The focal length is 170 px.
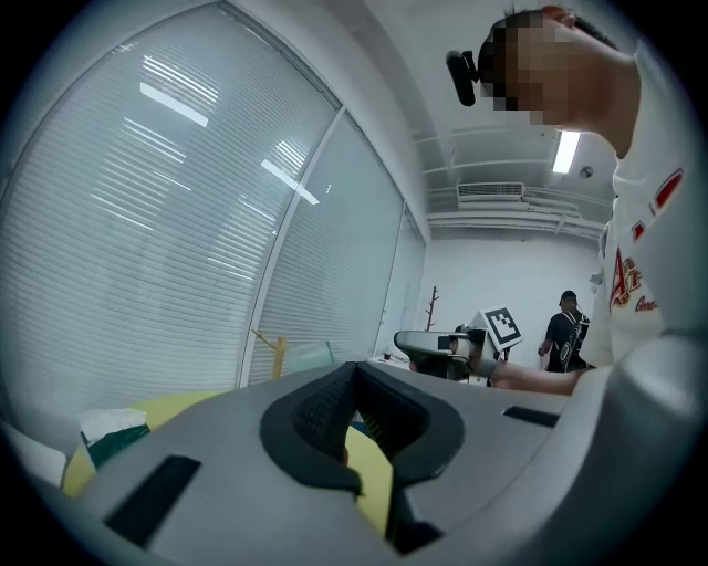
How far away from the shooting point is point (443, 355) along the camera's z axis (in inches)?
7.61

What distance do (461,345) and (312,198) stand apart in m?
0.850

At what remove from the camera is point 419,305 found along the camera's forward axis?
2310mm

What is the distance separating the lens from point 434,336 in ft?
0.653

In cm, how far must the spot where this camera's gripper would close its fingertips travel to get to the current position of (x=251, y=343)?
65.1

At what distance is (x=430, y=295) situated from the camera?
2.284m

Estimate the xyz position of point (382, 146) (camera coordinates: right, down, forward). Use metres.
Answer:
(0.241, -1.165, 1.202)

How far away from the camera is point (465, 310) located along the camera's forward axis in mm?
2015

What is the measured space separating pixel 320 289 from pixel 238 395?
0.824 meters

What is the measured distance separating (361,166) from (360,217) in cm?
38.7

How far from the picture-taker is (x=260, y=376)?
0.625m

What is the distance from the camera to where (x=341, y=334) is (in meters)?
1.045

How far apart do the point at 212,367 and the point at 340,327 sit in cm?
71.0

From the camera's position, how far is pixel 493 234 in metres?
2.057

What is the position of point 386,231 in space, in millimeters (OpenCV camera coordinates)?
(279, -428, 1395)

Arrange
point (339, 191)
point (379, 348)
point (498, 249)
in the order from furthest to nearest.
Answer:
1. point (498, 249)
2. point (379, 348)
3. point (339, 191)

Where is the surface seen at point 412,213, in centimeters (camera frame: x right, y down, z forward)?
(67.2, -78.2, 180.6)

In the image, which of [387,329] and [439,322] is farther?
[439,322]

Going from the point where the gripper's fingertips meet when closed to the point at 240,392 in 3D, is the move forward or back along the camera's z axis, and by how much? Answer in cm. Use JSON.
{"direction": "back", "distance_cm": 4.4}

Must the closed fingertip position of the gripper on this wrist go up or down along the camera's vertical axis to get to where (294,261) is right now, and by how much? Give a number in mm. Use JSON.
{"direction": "up", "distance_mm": 144}

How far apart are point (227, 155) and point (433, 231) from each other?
2784mm

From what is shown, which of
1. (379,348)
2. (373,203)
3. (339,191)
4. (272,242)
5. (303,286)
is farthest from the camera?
(379,348)

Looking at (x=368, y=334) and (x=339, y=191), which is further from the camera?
(x=368, y=334)

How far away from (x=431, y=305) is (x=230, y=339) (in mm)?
2291

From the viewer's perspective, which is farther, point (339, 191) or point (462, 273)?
point (462, 273)

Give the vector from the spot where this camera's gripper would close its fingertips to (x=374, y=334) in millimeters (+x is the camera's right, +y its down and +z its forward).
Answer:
(164, 403, 1267)

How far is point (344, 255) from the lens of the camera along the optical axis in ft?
3.303
